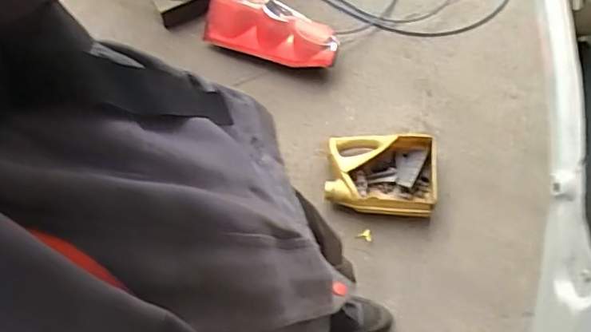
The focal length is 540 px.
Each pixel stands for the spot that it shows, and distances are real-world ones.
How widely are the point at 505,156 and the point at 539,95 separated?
200 mm

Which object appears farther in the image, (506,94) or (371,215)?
(506,94)

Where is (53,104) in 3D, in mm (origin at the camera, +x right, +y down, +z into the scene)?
(-111, -28, 249)

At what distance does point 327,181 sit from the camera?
1429 millimetres

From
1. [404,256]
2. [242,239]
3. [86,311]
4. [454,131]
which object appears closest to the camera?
[86,311]

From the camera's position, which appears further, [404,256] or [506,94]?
[506,94]

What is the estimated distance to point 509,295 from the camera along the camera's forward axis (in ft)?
4.427

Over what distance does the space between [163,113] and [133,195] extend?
0.241 ft

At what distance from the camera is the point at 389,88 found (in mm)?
1631

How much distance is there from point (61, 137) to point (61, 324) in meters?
0.086

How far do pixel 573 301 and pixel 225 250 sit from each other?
27.6cm

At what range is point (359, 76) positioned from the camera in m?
1.650

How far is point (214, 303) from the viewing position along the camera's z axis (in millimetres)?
344

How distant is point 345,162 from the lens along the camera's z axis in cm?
144.2

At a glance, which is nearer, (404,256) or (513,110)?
(404,256)

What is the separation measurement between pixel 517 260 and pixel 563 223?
1.025 m

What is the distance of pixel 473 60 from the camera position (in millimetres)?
1663

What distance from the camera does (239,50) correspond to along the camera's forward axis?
1.657 m

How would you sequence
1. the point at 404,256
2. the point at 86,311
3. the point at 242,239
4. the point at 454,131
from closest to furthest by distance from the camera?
the point at 86,311, the point at 242,239, the point at 404,256, the point at 454,131

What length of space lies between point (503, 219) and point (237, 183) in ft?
4.025

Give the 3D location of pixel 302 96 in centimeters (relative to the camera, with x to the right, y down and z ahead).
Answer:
(2.0, -21.0, 163.0)

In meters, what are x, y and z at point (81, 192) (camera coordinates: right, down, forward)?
(-0.102, 0.013, 0.260)

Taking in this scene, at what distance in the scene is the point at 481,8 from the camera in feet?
5.679
